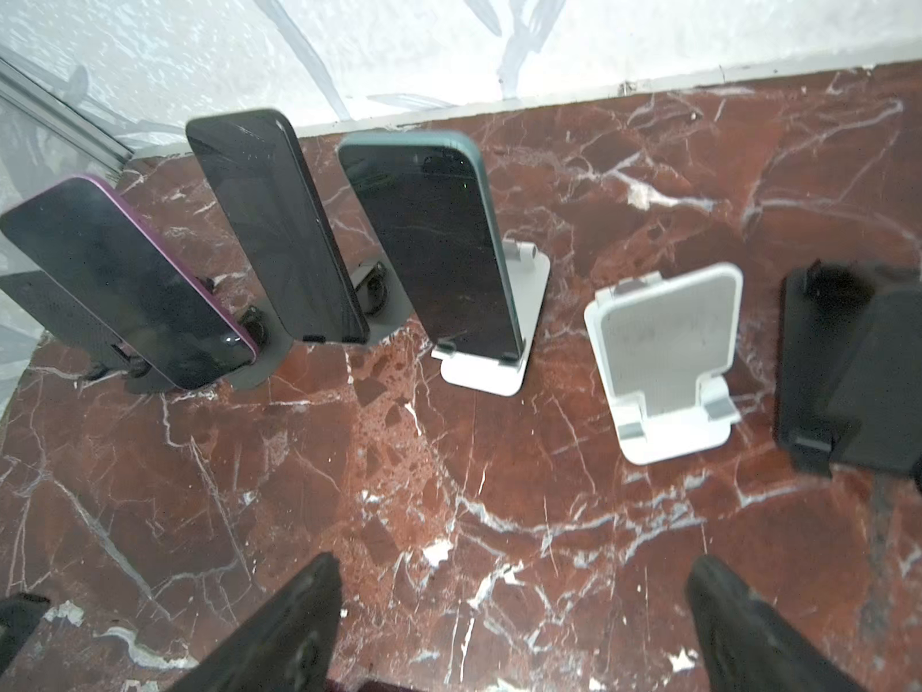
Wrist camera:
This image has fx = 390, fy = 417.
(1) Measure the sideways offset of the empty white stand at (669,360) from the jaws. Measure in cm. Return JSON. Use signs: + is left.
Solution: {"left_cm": -7.8}
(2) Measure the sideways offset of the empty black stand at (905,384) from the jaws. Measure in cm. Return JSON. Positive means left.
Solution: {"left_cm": -16.9}
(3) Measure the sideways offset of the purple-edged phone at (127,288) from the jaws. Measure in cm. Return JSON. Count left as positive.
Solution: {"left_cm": 26.9}
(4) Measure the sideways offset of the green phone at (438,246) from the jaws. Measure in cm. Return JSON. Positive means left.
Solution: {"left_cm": 4.0}
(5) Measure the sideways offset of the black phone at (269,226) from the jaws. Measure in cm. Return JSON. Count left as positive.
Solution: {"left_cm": 16.2}
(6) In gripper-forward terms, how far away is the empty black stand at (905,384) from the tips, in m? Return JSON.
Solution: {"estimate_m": 0.083}
